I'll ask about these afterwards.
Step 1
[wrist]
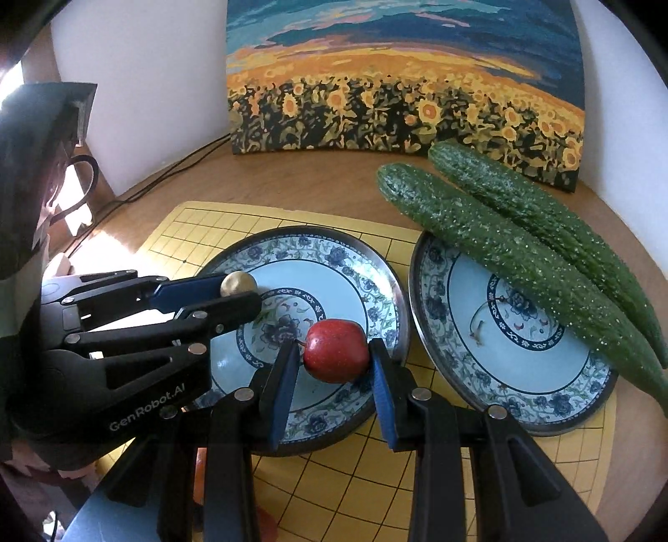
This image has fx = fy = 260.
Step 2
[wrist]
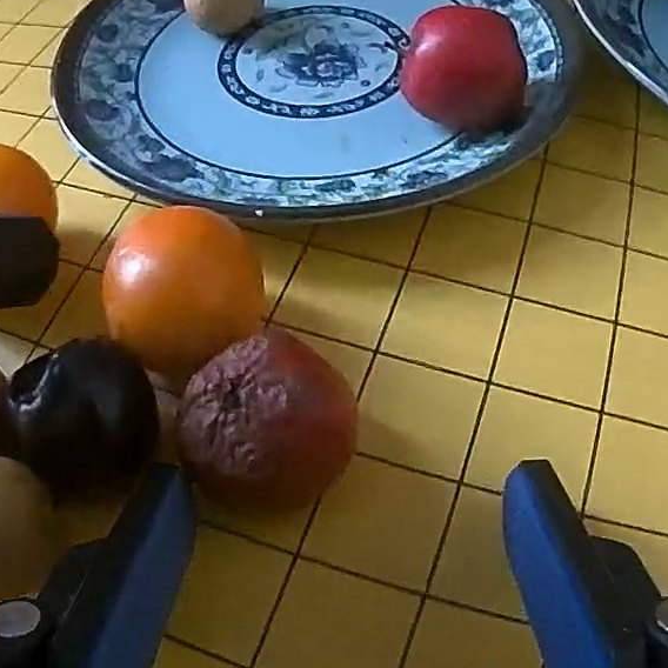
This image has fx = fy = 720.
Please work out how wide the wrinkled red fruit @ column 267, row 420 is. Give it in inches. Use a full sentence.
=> The true width of the wrinkled red fruit @ column 267, row 420 is 1.1 inches.
